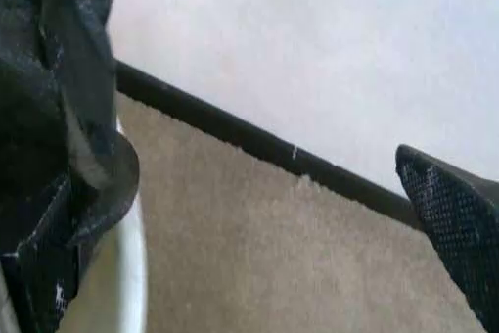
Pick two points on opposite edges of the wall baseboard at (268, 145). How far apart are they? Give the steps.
Actual size ≈ 4.6 cm
Edge pixels: (262, 160), (273, 136)
Apparent size = √((273 - 262)² + (160 - 136)²) = 26 px
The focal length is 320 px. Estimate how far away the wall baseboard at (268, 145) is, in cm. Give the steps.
Distance = focal length × actual size / apparent size = 320 × 4.6 / 26 = 56.6 cm
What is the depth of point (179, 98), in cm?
52.9
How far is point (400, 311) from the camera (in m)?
0.546
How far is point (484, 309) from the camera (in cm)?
8.2
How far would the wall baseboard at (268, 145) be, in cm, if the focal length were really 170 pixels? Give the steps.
Distance = focal length × actual size / apparent size = 170 × 4.6 / 26 = 30.1 cm
